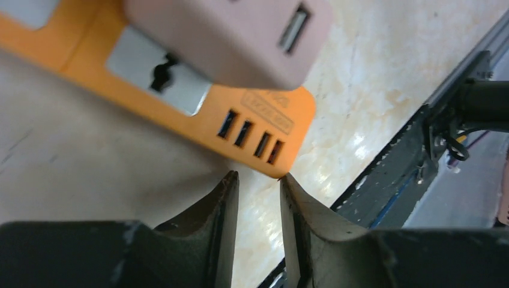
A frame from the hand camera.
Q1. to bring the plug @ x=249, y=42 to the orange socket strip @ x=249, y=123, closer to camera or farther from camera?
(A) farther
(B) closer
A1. A

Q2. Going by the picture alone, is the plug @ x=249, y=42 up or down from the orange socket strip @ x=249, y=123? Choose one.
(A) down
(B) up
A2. B

